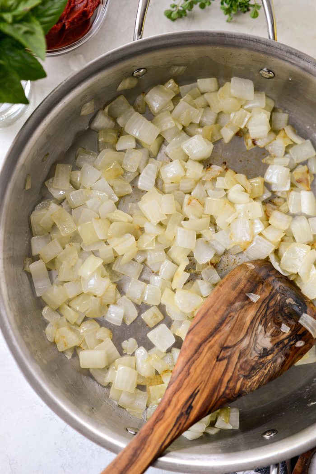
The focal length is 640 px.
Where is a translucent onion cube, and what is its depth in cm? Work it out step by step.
Location: (39, 277)
Edge pixels: (37, 261), (42, 293)
Apparent size = sqrt((42 - 37)^2 + (293 - 261)^2) = 32 px
Physical size: about 1.9 cm
Depth = focal length * physical size / apparent size = 640 * 1.9 / 32 = 38.0 cm
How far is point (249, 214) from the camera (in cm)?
37.1
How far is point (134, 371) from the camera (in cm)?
37.1
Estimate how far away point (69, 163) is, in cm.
38.9
